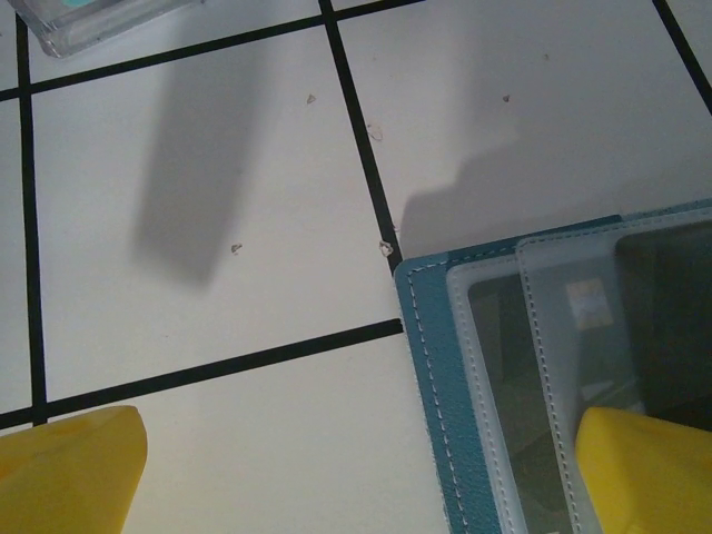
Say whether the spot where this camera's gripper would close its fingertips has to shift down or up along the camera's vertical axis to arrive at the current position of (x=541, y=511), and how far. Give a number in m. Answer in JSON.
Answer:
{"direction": "down", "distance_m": 0.017}

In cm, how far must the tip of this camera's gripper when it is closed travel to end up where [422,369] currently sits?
2.1

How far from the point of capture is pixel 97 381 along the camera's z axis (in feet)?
0.376

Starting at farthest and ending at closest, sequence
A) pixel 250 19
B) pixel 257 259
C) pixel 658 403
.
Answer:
pixel 250 19 → pixel 257 259 → pixel 658 403

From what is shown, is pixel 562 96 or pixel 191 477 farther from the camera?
pixel 562 96

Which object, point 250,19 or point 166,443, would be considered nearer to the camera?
point 166,443

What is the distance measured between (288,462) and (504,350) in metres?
0.058

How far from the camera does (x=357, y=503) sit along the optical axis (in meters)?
0.104

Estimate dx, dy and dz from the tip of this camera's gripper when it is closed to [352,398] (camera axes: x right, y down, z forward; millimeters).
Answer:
(-2, -2, 16)

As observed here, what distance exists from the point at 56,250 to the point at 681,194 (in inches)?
6.88

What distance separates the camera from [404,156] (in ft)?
0.412

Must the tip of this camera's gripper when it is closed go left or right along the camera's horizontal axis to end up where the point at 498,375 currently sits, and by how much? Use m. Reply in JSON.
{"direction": "right", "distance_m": 0.032}

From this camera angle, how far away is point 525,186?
0.398 feet

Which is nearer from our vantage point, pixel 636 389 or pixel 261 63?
pixel 636 389

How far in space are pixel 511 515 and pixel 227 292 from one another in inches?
3.40

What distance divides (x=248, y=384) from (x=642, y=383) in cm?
9.2

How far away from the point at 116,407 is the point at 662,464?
0.099m

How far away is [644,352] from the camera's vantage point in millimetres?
98

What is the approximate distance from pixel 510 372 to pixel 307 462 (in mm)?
53

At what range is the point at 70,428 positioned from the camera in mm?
80

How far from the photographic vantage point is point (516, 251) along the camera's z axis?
108 mm

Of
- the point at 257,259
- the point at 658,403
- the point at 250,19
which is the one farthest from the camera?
the point at 250,19

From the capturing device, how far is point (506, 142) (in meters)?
0.125

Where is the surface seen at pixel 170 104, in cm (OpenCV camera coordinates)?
(-5.6, -5.1, 13.4)

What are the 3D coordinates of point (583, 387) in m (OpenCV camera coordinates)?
(0.051, 0.027, 0.098)

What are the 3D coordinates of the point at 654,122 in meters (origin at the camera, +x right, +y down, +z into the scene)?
(0.086, -0.042, 0.124)

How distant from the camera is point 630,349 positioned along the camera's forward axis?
0.325 ft
